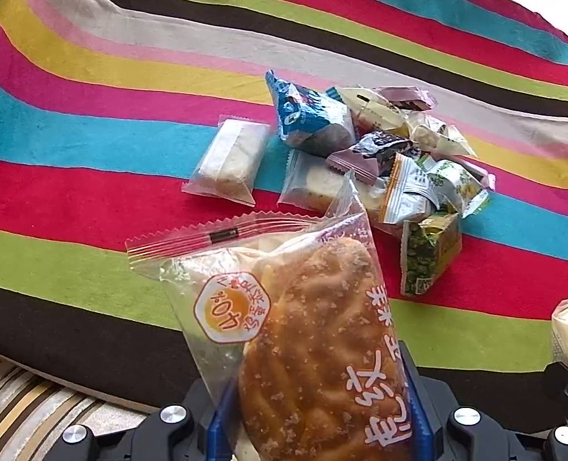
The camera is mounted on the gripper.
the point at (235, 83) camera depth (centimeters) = 32.8
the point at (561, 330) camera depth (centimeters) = 12.4
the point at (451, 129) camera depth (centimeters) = 31.3
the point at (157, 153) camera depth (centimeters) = 26.2
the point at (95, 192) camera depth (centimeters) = 23.3
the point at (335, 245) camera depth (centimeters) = 9.5
